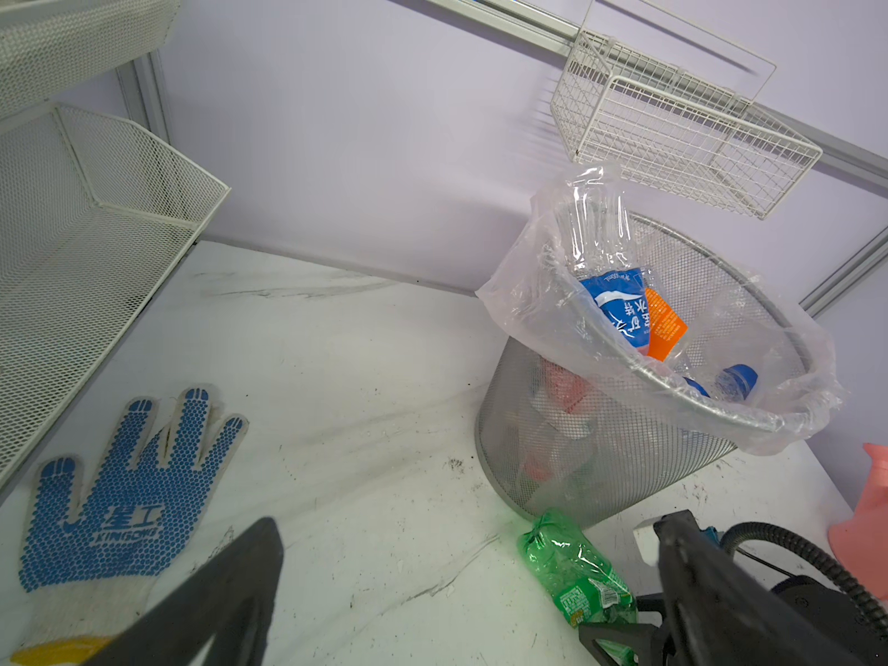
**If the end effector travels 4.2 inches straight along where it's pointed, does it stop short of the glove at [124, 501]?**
Yes.

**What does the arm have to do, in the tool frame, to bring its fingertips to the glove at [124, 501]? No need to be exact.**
0.32 metres to the left, 0.20 metres down and 0.18 metres forward.

